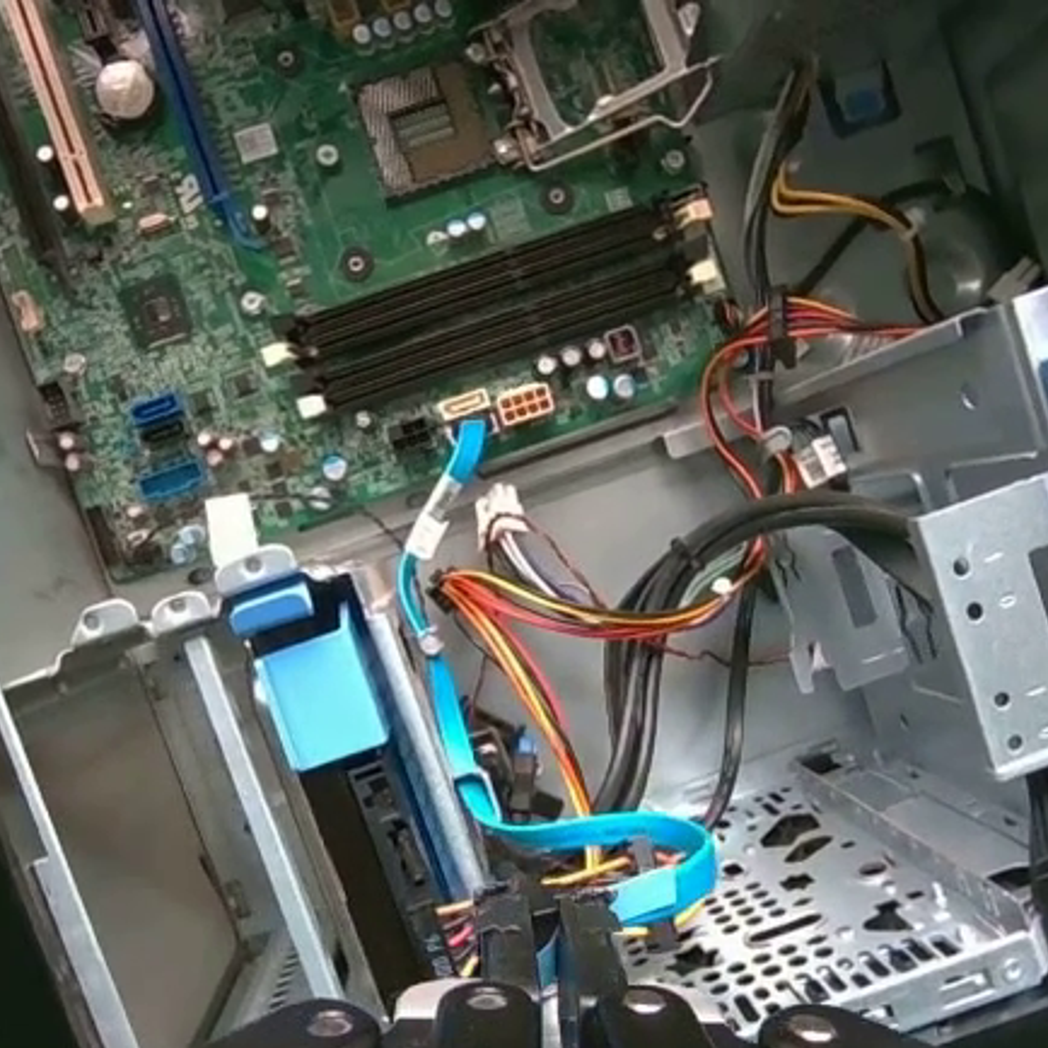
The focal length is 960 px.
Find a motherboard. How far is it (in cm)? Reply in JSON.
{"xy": [305, 235], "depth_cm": 33.8}
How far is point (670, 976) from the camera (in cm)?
25.5
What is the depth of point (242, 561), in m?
0.20
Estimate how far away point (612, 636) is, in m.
0.29
